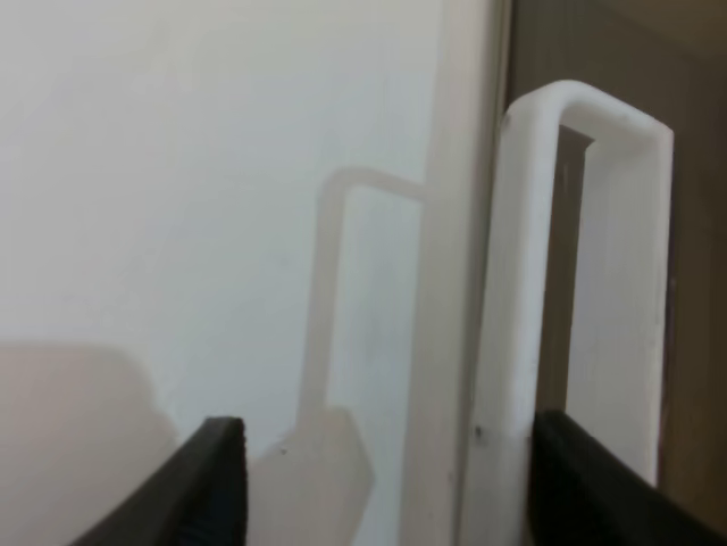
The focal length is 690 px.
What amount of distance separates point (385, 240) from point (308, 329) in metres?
0.027

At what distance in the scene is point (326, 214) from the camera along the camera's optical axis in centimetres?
14.8

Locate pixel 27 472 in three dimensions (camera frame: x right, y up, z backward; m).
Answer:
(-0.056, -0.033, -0.116)

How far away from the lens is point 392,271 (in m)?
0.155

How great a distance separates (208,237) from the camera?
135 millimetres

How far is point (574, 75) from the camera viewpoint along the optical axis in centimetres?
18.1

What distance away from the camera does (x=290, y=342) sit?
141mm

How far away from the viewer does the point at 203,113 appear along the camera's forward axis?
13.7cm

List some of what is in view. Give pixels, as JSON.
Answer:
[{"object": "handle", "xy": [520, 250]}]

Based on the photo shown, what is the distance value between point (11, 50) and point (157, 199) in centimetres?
3.5

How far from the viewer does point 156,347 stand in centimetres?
12.8

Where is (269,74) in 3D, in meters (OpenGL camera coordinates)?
(-0.020, 0.042, -0.145)

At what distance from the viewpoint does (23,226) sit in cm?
12.0

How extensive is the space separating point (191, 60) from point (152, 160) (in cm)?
2.2

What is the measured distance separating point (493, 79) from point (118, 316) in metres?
0.106
